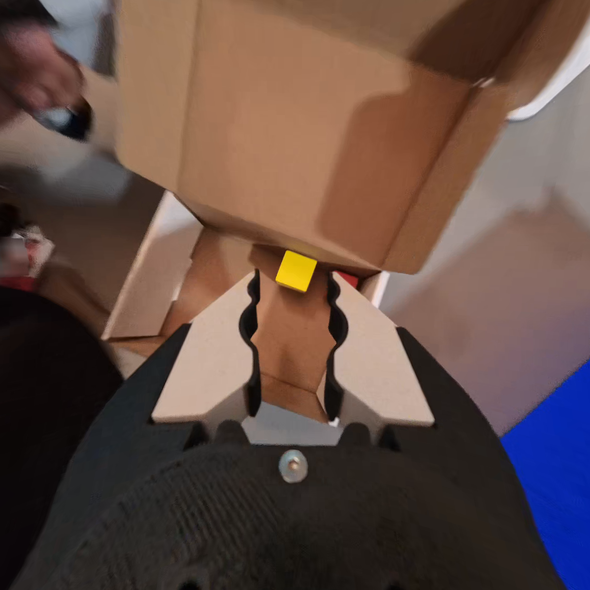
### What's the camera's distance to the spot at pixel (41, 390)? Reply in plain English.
In camera coordinates, the spot at pixel (41, 390) has a depth of 8.2 inches.

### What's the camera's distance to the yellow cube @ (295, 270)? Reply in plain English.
In camera coordinates, the yellow cube @ (295, 270) has a depth of 7.4 inches.

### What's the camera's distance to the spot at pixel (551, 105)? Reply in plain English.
In camera coordinates, the spot at pixel (551, 105) has a depth of 9.2 inches.

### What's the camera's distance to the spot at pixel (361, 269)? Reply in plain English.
In camera coordinates, the spot at pixel (361, 269) has a depth of 6.8 inches.

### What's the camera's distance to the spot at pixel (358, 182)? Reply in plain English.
In camera coordinates, the spot at pixel (358, 182) has a depth of 5.7 inches.

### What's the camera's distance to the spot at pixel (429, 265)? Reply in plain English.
In camera coordinates, the spot at pixel (429, 265) has a depth of 8.6 inches.

